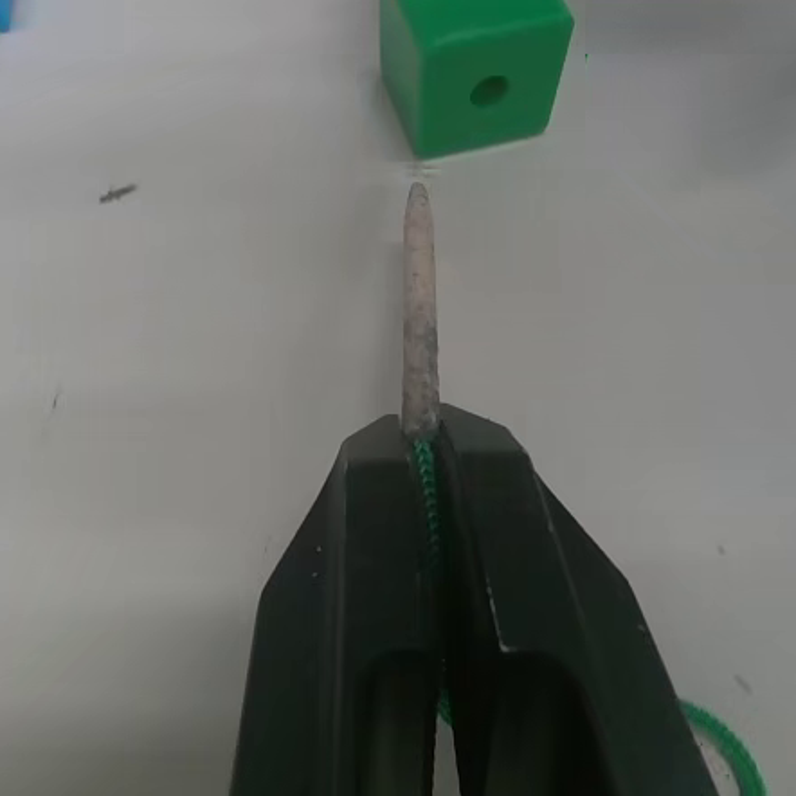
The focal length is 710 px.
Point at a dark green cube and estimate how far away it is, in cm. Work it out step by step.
Location: (472, 71)
Endpoints: (380, 50), (566, 50)
Apparent size = 566 - 380 = 186 px
Actual size ≈ 3.7 cm
Depth = focal length · actual size / apparent size = 710 · 3.7 / 186 = 14.1 cm
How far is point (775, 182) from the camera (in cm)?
13.9
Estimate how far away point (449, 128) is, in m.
0.14
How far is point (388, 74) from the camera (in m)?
0.15
